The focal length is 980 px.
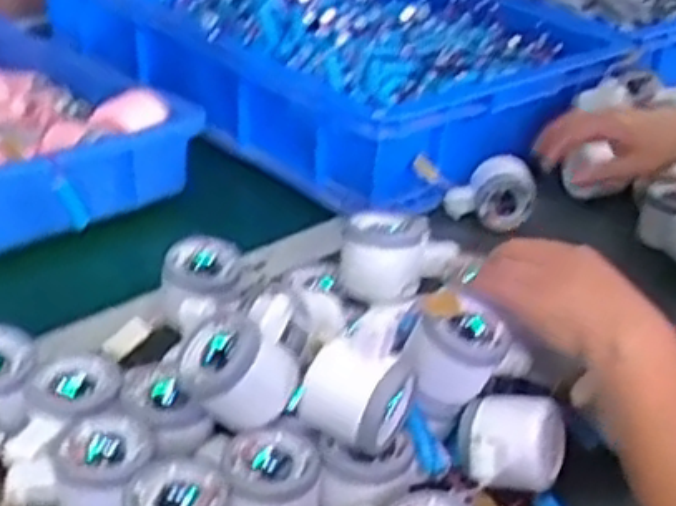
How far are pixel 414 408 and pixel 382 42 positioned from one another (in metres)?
0.523

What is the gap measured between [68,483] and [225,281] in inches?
8.45

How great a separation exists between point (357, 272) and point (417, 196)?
9.36 inches

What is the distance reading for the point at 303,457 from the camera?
573 mm

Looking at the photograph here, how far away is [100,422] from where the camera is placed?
23.29 inches

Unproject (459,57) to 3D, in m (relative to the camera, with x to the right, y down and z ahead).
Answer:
(0.129, -0.207, 1.040)

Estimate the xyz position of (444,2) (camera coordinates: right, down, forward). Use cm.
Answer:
(12.1, -28.3, 111.7)

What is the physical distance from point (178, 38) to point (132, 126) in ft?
0.620

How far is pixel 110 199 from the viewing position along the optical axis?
84.3cm

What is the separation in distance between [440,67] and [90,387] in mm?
554

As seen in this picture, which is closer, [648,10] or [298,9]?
[298,9]

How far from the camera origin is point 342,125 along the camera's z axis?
881mm

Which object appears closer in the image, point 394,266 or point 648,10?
point 394,266

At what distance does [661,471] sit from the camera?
526 mm

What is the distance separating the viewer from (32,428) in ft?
1.968

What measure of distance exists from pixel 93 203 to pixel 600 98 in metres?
0.511

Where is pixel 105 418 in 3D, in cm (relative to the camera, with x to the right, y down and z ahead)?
(-13.8, 9.9, 59.4)

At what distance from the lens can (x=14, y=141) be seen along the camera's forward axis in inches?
33.13

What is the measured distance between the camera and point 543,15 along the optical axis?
44.95 inches

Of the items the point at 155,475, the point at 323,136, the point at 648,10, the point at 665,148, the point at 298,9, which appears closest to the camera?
the point at 155,475

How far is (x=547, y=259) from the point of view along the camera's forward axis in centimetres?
61.6

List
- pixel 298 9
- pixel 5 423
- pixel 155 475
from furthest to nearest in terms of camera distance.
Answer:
1. pixel 298 9
2. pixel 5 423
3. pixel 155 475
